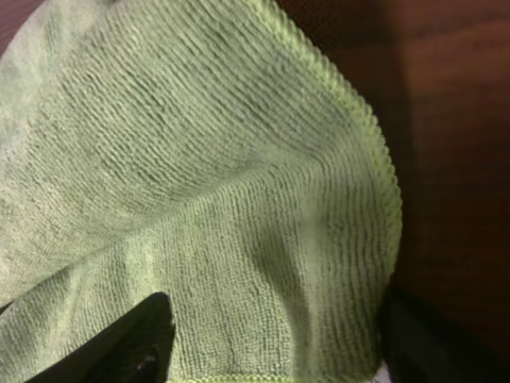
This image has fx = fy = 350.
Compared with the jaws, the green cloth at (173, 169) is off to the left.
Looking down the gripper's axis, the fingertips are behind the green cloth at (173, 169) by 25mm.
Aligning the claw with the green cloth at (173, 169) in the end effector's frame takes 29mm left and 33mm up.
